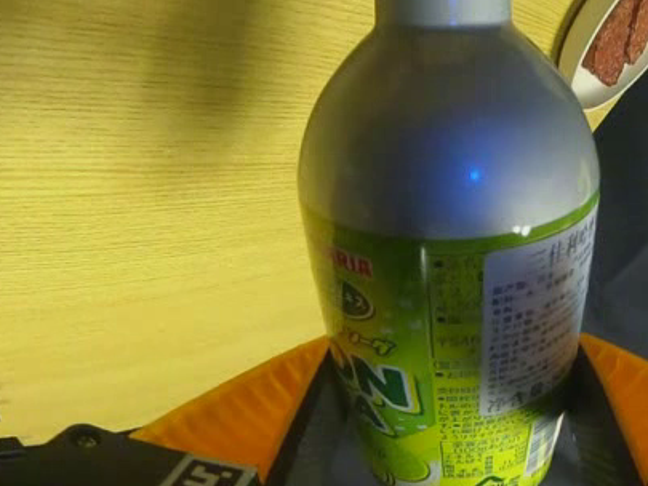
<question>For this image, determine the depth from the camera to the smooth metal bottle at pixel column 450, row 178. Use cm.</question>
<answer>7.8 centimeters.</answer>
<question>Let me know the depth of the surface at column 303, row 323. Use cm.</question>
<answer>54.5 centimeters.</answer>
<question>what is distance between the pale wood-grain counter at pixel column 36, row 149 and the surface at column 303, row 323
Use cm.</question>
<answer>36.4 centimeters.</answer>
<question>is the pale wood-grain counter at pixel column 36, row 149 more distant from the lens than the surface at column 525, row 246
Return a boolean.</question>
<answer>True</answer>
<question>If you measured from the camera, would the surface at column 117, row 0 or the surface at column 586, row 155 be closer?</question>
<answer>The surface at column 586, row 155.</answer>
